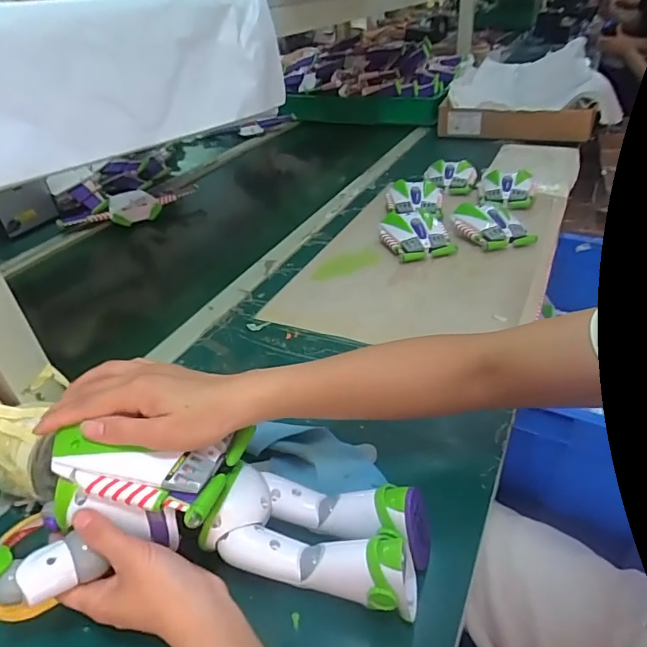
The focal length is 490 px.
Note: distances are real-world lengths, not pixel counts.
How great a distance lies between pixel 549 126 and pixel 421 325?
34.84 inches

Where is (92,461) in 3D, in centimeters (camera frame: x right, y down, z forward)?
(-15.6, 9.3, 33.4)

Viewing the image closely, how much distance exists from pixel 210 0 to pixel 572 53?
132.0 cm

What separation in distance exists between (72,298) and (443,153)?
1121 millimetres

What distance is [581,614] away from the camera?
0.486 meters

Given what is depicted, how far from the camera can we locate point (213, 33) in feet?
1.953

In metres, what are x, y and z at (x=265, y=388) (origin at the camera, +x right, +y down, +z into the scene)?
(-0.043, 0.047, 0.363)

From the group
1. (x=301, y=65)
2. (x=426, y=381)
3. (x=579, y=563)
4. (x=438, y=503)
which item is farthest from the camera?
(x=301, y=65)

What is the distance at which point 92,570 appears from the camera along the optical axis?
0.334 m

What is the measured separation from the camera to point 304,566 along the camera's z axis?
357 millimetres

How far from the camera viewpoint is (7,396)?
0.438 meters

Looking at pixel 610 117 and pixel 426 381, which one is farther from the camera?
pixel 610 117

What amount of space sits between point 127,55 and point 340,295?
1.254ft

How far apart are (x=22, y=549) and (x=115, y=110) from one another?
1.339 ft

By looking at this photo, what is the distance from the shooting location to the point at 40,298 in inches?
53.45

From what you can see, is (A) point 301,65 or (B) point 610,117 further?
(A) point 301,65

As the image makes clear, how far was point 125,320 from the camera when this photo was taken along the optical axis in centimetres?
167.0

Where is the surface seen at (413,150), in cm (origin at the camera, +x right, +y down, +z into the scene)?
(23.2, -44.3, 126.9)

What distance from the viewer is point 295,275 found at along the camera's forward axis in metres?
0.773

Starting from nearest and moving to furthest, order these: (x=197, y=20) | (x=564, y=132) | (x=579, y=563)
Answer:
(x=579, y=563) < (x=197, y=20) < (x=564, y=132)

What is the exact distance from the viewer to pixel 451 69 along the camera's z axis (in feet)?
4.949

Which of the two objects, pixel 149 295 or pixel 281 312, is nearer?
pixel 281 312

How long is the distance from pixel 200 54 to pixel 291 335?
35.6cm
